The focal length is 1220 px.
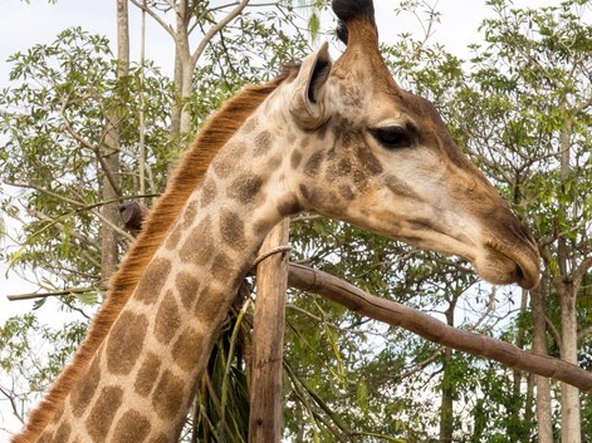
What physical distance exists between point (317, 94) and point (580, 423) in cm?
1756

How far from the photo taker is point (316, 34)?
16.4 m

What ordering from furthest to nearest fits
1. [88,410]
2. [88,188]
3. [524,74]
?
[524,74], [88,188], [88,410]

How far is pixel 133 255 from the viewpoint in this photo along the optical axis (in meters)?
3.33

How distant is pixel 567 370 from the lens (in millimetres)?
6094

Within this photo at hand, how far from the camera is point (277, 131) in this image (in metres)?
3.20

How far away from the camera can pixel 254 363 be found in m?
4.35

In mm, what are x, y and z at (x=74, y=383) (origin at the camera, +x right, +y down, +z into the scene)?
(-587, 431, 3230)

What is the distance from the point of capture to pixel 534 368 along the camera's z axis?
19.2ft

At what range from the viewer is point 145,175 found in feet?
51.0

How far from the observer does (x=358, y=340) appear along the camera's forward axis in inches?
786

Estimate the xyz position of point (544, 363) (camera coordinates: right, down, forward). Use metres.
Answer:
(1.20, 0.68, 5.92)

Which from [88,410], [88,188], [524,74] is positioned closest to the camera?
[88,410]

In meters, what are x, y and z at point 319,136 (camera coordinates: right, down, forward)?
(0.06, -0.22, 3.16)

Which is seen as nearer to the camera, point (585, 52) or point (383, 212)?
point (383, 212)

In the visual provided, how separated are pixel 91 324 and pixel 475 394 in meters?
18.9

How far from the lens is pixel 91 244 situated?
16944 millimetres

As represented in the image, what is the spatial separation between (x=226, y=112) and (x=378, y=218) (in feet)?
1.82

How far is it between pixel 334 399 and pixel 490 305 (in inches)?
160

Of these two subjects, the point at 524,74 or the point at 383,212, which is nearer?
the point at 383,212

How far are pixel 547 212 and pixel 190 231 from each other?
15.8 m

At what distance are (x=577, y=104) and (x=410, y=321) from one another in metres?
14.3

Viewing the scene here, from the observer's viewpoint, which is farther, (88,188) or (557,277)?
(557,277)
